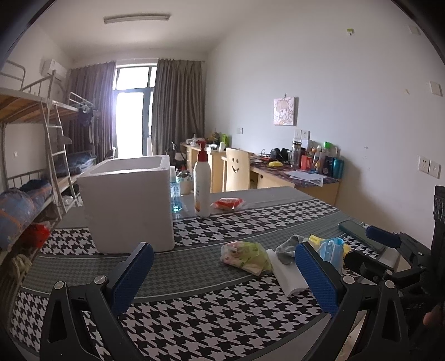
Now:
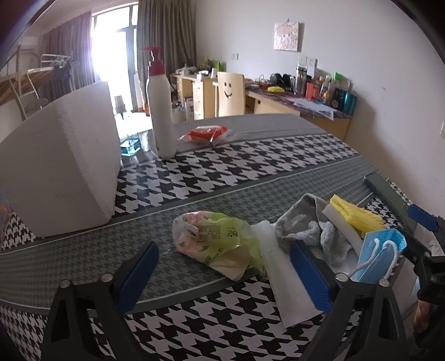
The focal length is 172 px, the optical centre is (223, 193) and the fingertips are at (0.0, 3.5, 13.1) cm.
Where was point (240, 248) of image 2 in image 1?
[259, 256]
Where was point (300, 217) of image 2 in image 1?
[290, 247]
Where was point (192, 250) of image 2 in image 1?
[233, 260]
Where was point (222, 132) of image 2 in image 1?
[239, 202]
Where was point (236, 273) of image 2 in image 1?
[257, 271]
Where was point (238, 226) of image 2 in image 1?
[258, 246]
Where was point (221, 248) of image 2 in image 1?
[250, 257]
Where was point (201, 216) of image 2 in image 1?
[238, 243]
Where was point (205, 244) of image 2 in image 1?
[240, 257]
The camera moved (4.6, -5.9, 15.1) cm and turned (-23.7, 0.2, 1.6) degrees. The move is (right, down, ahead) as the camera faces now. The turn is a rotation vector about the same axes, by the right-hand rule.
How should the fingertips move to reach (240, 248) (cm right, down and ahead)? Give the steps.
Match in image 1: (259, 256)
Lens distortion: too large to triangulate
Depth by eye ≈ 13.7 cm
Right of the camera ≈ 1.4 cm
Down from the camera ≈ 4.6 cm
Offset = (right, down, depth) - fingertips = (1.4, 4.6, 13.7) - (0.0, 3.5, 13.1) = (1.4, 1.1, 0.6) cm
Is that point where the fingertips would close? maybe
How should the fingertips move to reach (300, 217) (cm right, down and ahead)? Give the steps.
Match in image 1: (290, 247)
Lens distortion: too large to triangulate
Depth by eye ≈ 17.9 cm
Right of the camera ≈ 8.7 cm
Down from the camera ≈ 2.7 cm
Offset = (right, down, depth) - fingertips = (8.7, 2.7, 17.9) - (0.0, 3.5, 13.1) = (8.7, -0.8, 4.8) cm
Is that point where the fingertips would close? no
